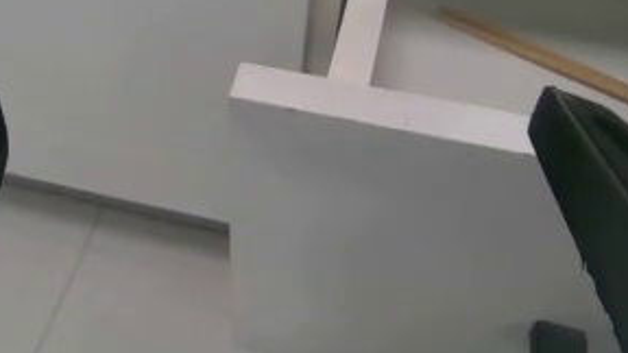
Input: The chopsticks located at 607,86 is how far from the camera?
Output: about 0.463 meters
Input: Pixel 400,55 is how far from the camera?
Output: about 0.478 meters
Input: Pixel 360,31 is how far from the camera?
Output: about 0.308 meters
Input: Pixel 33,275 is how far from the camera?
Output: about 0.655 meters
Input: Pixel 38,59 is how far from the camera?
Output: about 0.512 meters
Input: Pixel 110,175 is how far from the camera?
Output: about 0.614 meters
